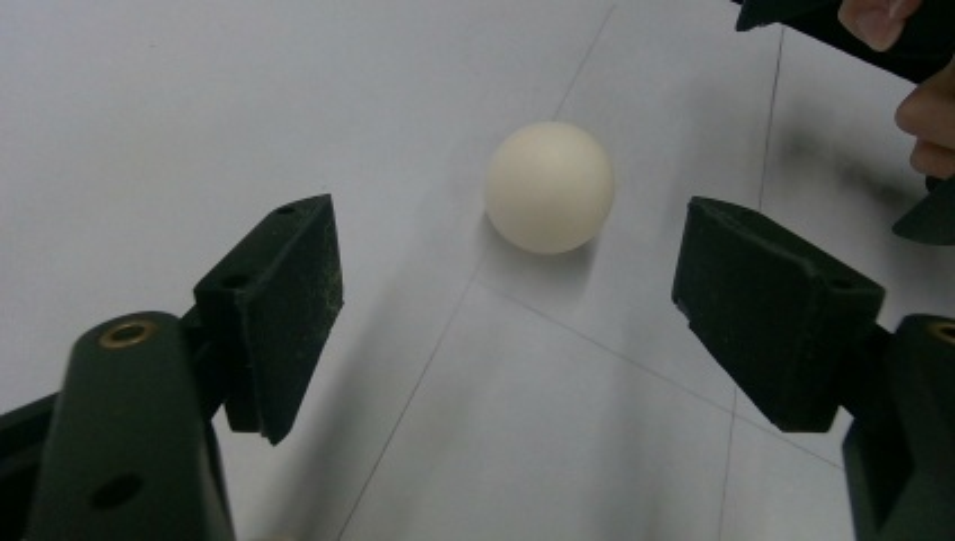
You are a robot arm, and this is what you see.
Prompt: how wide would u say the ball is
I need it in centimetres. Digits only.
Response: 3.8

Prompt: What's the z-distance of the ball from the camera? I need it in centimetres. Digits only.
Response: 13.5

